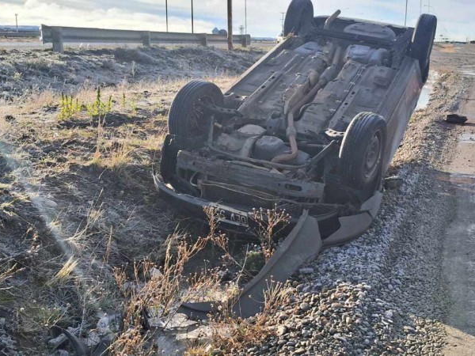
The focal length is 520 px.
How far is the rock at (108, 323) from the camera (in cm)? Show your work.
Edge pixels: (96, 324), (119, 324)
True size ≈ 16.6 cm
Size in pixels = 119 - 96 = 23 px
Distance from the camera = focal length × true size / size in pixels = 520 × 16.6 / 23 = 375.3 cm
